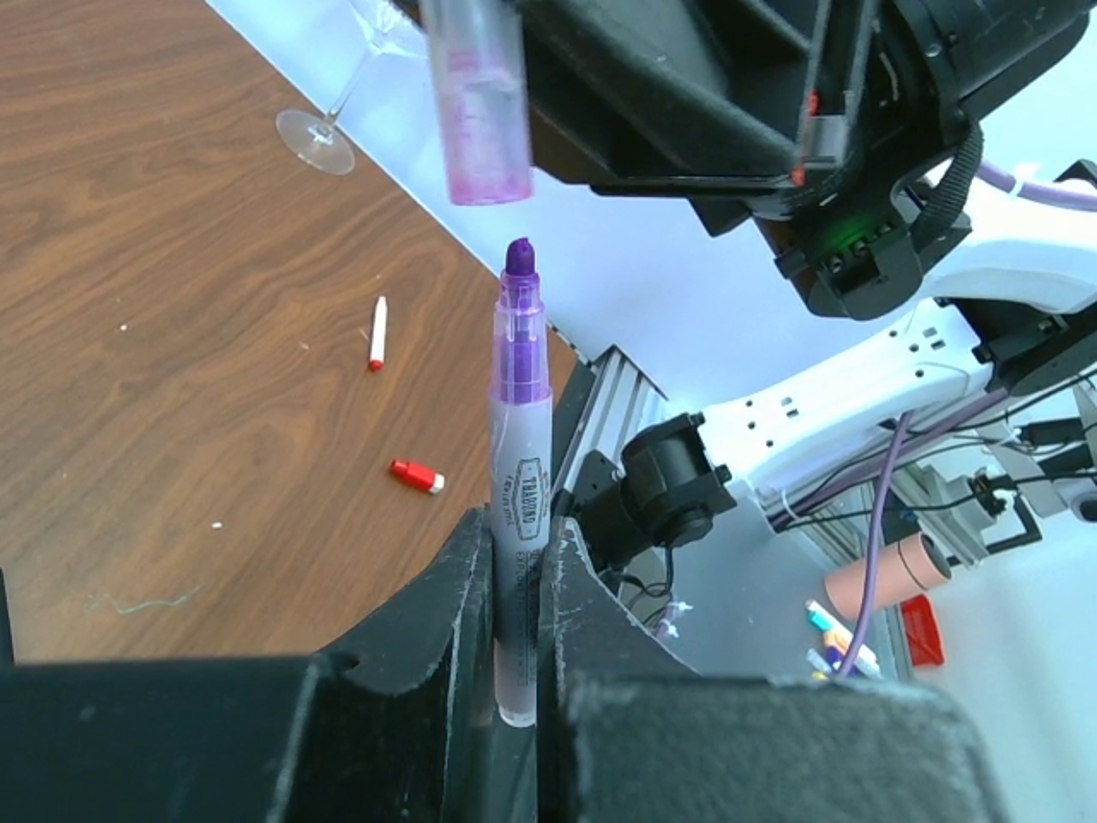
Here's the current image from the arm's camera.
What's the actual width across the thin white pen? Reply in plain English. Around 0.010 m across.
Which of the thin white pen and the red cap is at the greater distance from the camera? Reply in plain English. It's the red cap.
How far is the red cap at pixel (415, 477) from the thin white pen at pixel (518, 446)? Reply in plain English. Close to 0.392 m.
